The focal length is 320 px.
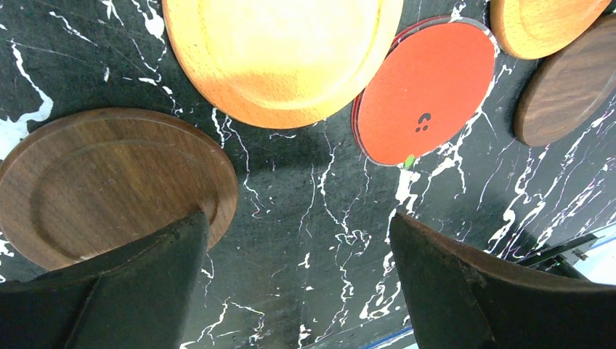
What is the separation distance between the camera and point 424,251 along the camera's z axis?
0.105 meters

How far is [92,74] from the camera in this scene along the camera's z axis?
10.4cm

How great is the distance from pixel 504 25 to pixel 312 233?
15.1 cm

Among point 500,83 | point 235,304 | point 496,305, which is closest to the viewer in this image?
point 496,305

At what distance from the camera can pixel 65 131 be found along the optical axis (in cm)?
10.5

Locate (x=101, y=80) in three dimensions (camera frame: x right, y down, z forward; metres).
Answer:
(-0.069, -0.033, 0.106)

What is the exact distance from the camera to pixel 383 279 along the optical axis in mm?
278

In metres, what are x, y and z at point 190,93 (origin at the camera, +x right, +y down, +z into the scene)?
(-0.043, -0.032, 0.120)

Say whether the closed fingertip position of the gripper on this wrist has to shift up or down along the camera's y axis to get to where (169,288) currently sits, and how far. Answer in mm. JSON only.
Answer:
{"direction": "down", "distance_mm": 20}

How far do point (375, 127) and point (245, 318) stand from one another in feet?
0.537

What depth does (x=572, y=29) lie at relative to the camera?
0.560 feet

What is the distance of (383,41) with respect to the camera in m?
0.131

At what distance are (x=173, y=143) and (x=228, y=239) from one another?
7.1 cm

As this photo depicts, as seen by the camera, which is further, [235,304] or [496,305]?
[235,304]

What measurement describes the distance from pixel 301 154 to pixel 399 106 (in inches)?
2.24

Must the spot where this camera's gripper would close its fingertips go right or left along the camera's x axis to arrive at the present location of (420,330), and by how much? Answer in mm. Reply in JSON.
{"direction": "right", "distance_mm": 44}

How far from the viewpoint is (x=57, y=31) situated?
94 millimetres

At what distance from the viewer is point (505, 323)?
2.52 inches

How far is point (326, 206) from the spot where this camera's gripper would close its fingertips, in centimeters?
4.4

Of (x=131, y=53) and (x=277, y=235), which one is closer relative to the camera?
(x=131, y=53)

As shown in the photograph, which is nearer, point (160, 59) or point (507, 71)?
point (160, 59)

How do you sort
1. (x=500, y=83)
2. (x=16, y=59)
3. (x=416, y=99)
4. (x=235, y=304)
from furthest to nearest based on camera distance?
1. (x=235, y=304)
2. (x=500, y=83)
3. (x=416, y=99)
4. (x=16, y=59)

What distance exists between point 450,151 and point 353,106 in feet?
0.297

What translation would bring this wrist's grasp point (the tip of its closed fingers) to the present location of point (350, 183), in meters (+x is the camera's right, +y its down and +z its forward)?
(0.031, -0.014, 0.037)

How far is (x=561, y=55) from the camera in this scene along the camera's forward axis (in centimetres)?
18.1

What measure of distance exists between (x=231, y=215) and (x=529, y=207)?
0.305 m

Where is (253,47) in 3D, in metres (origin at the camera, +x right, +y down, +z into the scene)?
(-0.018, -0.047, 0.113)
